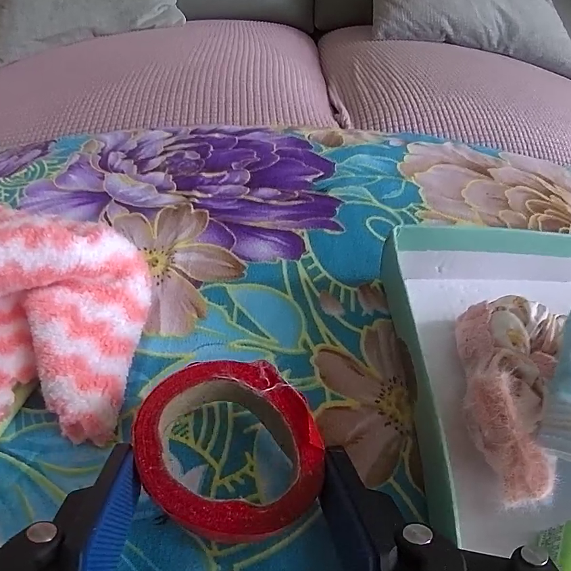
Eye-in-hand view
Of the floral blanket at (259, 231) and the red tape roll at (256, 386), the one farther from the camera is the floral blanket.
